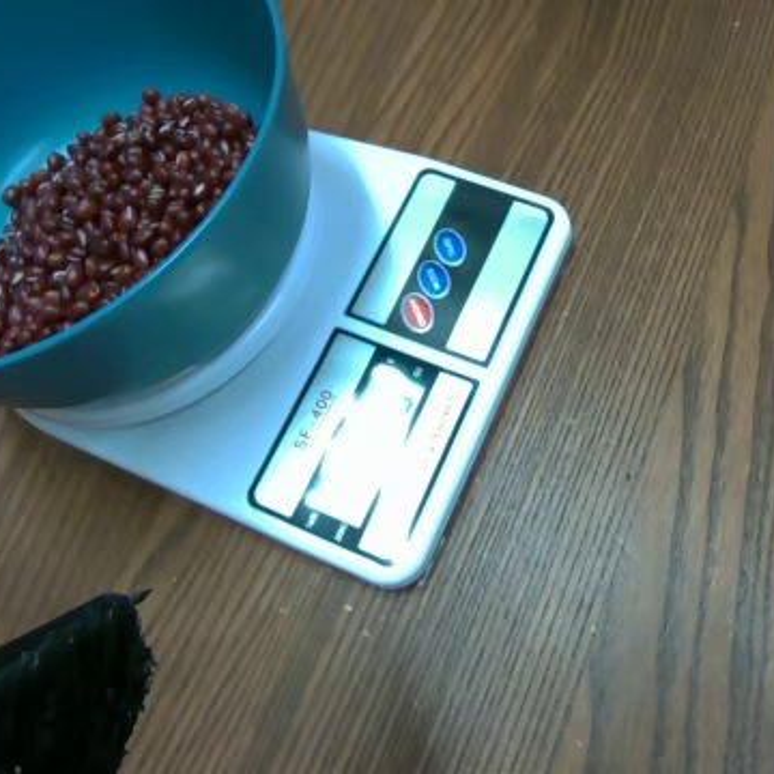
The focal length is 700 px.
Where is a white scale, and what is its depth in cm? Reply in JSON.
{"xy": [317, 433], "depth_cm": 23.6}
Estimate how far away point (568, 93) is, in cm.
30.0
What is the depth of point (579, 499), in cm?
23.2
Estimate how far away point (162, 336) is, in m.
0.19
